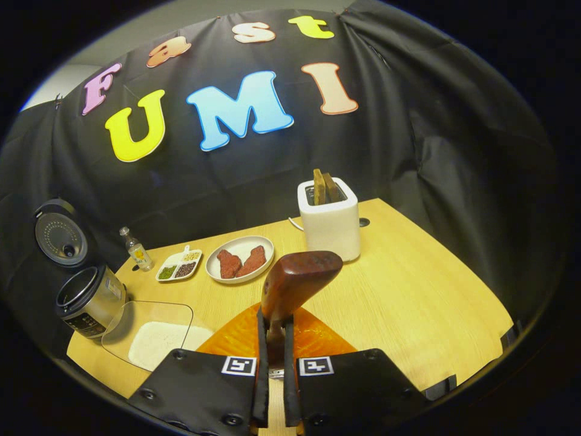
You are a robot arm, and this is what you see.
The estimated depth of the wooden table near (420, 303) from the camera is 25.9 centimetres.
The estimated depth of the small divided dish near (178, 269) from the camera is 50.8 centimetres.
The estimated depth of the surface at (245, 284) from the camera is 42.5 centimetres.
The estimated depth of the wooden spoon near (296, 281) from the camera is 7.7 centimetres.
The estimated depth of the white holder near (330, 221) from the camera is 36.9 centimetres.
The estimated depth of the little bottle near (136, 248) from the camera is 51.1 centimetres.
